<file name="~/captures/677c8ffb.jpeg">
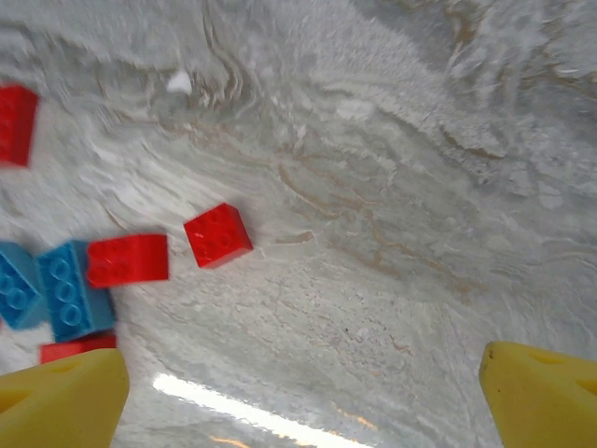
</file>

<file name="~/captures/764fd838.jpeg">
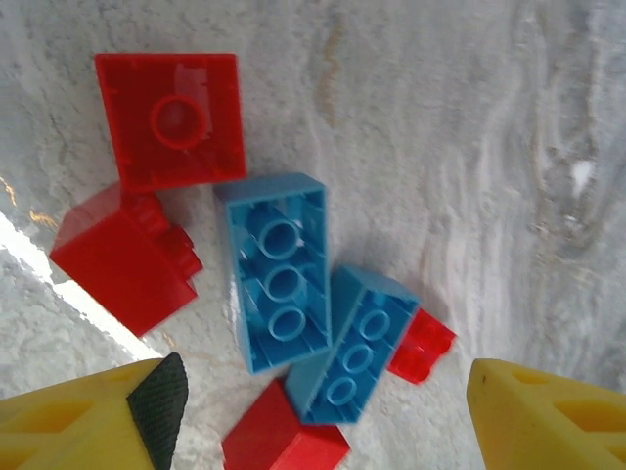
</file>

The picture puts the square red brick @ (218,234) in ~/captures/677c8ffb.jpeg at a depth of 22 cm.
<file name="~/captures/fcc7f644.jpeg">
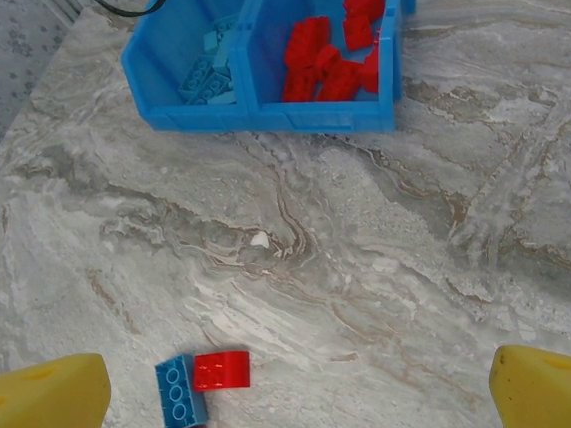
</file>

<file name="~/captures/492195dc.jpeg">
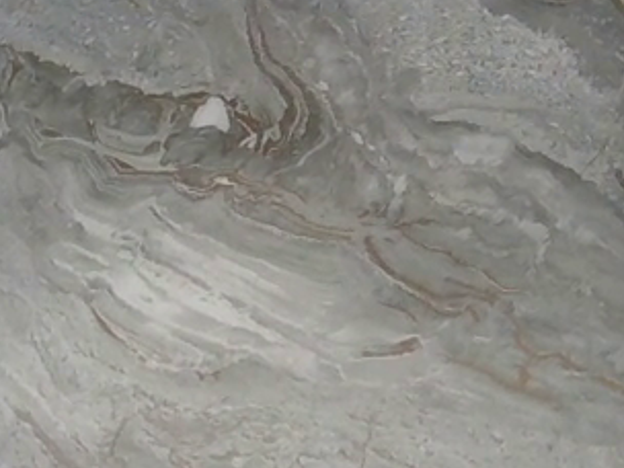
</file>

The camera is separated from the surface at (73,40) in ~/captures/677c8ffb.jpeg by 30 cm.
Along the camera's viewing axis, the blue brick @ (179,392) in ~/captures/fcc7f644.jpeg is 36 cm out.
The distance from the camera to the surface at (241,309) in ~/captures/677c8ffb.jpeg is 23 cm.
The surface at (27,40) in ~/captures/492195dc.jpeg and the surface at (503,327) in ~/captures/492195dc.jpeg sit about 31 cm from each other.
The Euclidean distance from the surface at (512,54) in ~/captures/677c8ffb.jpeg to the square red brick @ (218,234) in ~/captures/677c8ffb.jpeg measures 21 cm.
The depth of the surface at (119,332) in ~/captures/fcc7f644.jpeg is 43 cm.
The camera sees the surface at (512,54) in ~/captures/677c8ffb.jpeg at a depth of 22 cm.
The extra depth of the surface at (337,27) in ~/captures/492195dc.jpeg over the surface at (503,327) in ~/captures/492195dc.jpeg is 7 cm.
